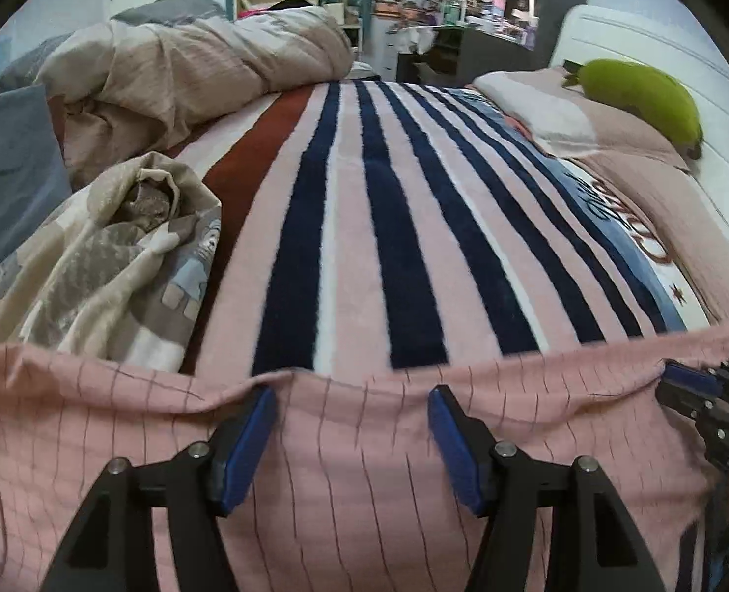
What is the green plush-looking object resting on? It is resting on the pillows at the right side of the bed.
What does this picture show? Black and blue grippers hold up a pink cloth with thin dark lines over a bed with a striped cover, with pillows and crumpled bedding around it.
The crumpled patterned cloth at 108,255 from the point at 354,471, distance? Roughly 6.9 inches.
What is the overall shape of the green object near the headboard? Rounded and oval
